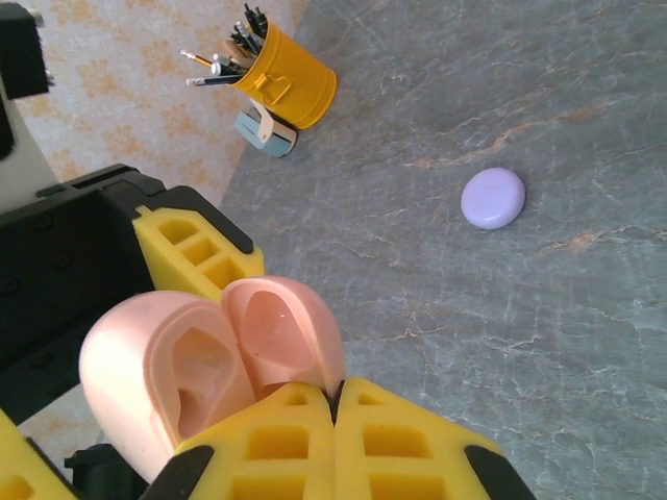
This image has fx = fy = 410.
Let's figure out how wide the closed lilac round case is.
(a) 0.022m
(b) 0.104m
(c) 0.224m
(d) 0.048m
(d)

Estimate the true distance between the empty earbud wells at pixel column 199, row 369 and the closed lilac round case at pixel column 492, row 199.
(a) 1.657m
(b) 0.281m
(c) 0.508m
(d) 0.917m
(b)

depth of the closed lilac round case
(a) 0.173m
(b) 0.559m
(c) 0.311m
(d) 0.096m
(c)

